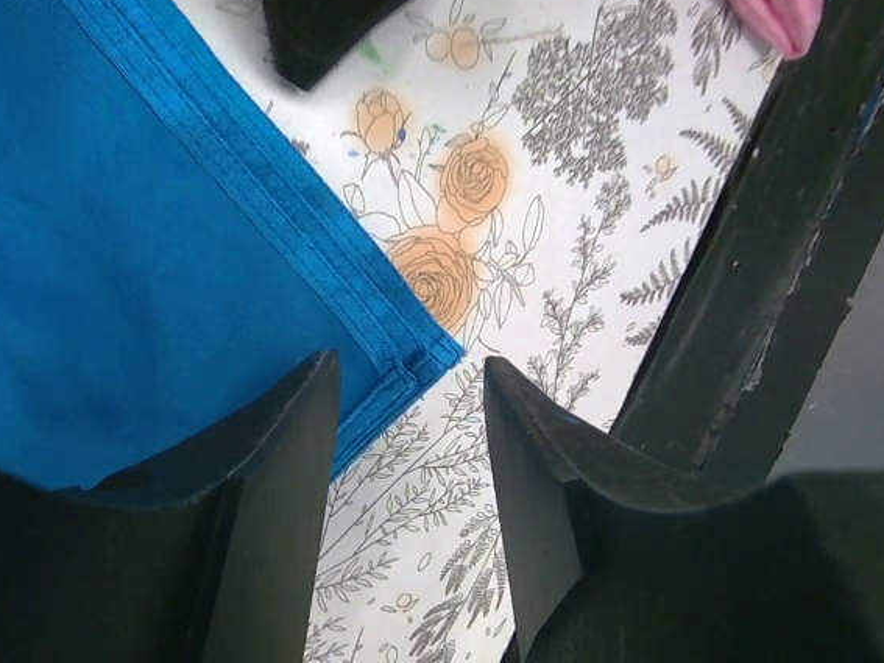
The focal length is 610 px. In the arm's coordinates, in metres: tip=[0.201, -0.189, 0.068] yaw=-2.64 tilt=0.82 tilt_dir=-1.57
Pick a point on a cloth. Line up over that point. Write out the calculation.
Cloth: at (141, 256)
Where the gripper would land: (342, 327)
Offset right in the image ≈ -0.056 m
Offset up in the image ≈ 0.025 m
Image right, in the arm's axes = (cos(yaw), sin(yaw)) = (cos(-2.64), sin(-2.64)) = (-0.877, -0.481)
Image up, in the arm's axes = (-sin(yaw), cos(yaw)) = (0.481, -0.877)
Move = offset right × image right + offset up × image up = -0.056 × (-0.877, -0.481) + 0.025 × (0.481, -0.877) = (0.061, 0.005) m
Goal = tip + move = (0.201, -0.189) + (0.061, 0.005) = (0.262, -0.184) m
Length of the move = √(0.061² + 0.005²) = 0.061 m
Lined up before the move (within 0.02 m)? 0.061 ≥ 0.02, so no
